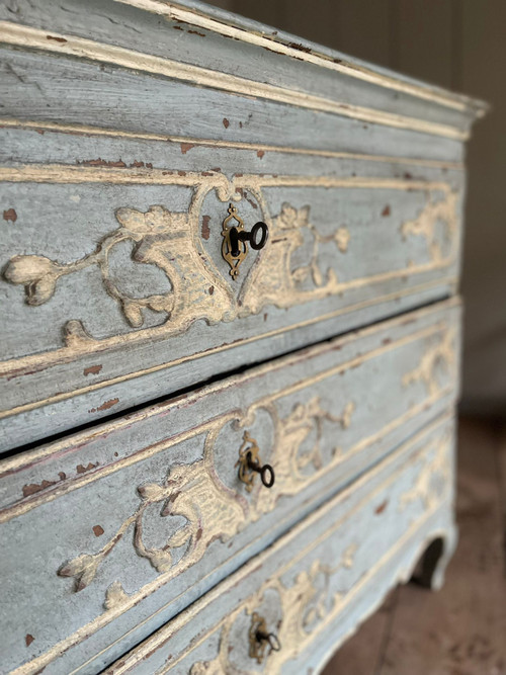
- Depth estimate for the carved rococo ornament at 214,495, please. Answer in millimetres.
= 926
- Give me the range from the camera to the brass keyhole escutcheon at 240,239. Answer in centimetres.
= 88
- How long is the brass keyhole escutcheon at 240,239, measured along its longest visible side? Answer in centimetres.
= 7
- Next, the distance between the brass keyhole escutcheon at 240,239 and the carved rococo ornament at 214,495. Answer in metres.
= 0.28
